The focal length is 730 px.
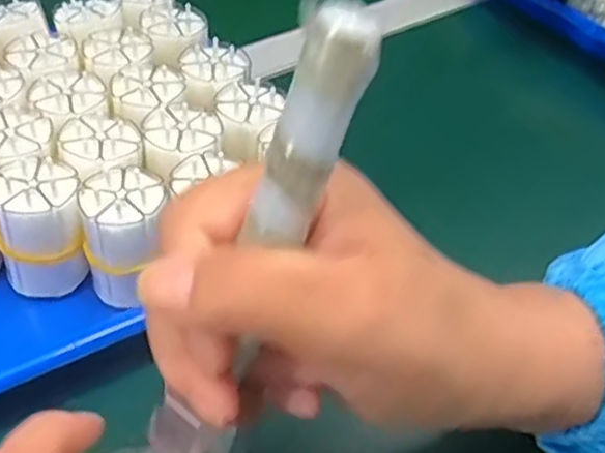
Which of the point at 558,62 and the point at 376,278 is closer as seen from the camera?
the point at 376,278

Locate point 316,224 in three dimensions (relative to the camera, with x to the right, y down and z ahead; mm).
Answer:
(4, 0, 192)

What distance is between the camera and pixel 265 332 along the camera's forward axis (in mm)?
179

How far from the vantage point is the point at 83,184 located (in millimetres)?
318

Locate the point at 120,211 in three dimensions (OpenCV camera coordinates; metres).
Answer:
(-0.078, -0.006, 0.307)

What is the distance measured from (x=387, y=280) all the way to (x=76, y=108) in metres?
0.23

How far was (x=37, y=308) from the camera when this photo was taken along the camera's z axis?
34.4 cm

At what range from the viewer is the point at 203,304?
0.583 feet

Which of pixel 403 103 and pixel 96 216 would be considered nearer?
pixel 96 216

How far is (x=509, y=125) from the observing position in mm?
615

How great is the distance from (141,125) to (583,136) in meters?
0.37

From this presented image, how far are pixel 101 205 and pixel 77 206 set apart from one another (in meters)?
0.01

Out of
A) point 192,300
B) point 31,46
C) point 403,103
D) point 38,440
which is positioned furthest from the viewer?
point 403,103

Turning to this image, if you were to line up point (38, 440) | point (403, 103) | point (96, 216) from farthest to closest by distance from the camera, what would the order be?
point (403, 103) → point (96, 216) → point (38, 440)

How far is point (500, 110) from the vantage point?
610 millimetres

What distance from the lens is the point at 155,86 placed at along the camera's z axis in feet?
1.22

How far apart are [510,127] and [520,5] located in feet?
0.32

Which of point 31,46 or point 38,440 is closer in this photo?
point 38,440

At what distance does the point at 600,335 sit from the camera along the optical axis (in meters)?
0.23

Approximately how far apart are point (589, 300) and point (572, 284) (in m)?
0.01

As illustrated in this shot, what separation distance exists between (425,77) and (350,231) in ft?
1.57

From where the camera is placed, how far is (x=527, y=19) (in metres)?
0.58

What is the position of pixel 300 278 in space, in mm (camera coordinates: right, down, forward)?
(0, 13, 178)
